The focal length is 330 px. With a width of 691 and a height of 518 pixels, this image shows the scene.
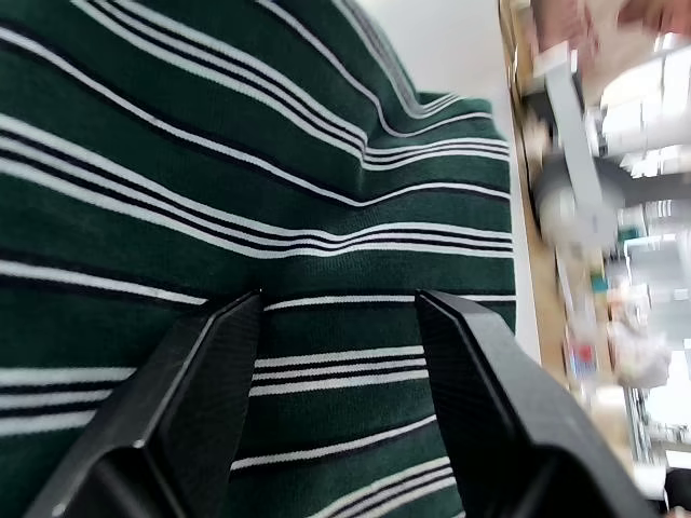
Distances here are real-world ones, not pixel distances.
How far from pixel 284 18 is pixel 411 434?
136 mm

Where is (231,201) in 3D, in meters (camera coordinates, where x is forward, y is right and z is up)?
(0.097, -0.033, 0.023)

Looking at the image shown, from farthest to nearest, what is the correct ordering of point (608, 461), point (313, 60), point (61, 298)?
point (313, 60) → point (61, 298) → point (608, 461)

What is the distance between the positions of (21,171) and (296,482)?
99mm

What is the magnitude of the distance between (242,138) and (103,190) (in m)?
0.04

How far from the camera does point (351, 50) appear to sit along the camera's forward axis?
0.12 metres

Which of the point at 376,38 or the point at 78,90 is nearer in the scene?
the point at 78,90

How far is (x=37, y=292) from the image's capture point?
0.07m

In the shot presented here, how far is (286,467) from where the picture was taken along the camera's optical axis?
0.300 ft

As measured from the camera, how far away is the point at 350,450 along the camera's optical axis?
0.10 m

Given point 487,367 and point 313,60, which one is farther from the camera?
point 313,60

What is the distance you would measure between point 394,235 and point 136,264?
8.5 cm

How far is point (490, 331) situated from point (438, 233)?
74 millimetres

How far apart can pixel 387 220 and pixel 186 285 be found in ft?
0.25

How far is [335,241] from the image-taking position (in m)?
0.12

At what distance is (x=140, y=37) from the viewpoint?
7.9cm

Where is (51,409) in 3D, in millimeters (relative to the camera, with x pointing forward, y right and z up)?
(68, -61, -28)

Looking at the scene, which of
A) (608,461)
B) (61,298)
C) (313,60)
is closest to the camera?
(608,461)

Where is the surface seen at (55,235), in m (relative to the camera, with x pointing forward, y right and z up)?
(0.071, -0.063, 0.009)

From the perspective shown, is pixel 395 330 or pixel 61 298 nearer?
pixel 61 298

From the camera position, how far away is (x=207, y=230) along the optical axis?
93 millimetres

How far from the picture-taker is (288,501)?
89 millimetres

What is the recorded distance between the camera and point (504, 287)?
14.8cm
